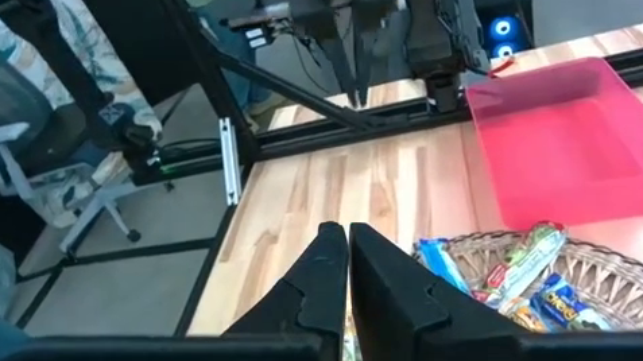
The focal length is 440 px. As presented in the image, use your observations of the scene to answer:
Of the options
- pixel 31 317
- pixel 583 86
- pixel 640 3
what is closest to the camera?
pixel 583 86

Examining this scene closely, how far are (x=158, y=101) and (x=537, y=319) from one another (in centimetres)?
356.5

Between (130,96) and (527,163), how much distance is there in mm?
3133

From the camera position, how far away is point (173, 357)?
0.034 metres

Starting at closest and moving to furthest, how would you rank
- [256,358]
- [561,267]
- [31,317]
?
[256,358], [561,267], [31,317]

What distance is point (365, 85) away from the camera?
330 mm

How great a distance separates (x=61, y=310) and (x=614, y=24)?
10.355 feet

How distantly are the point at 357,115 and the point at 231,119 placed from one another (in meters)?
0.222

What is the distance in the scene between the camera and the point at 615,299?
41.9 cm

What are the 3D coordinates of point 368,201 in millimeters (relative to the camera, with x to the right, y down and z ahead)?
(68, 30, 644)

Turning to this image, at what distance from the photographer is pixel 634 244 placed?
1.503 feet

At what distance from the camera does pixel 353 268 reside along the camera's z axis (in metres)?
0.094

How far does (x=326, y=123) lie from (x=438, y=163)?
23.9cm

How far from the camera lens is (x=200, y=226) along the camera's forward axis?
2.143 metres

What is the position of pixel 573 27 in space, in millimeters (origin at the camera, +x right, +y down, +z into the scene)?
(1425, -865, 2467)

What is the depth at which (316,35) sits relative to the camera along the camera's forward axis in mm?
319

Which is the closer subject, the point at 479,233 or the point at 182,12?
the point at 479,233

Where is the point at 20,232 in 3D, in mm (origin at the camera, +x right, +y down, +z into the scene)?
(-1704, 294, 2434)

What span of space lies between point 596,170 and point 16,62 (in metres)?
2.869

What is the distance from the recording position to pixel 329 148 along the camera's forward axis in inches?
30.88

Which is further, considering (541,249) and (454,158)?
(454,158)

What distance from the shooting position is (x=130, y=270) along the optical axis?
6.799ft

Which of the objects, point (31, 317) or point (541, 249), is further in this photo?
point (31, 317)
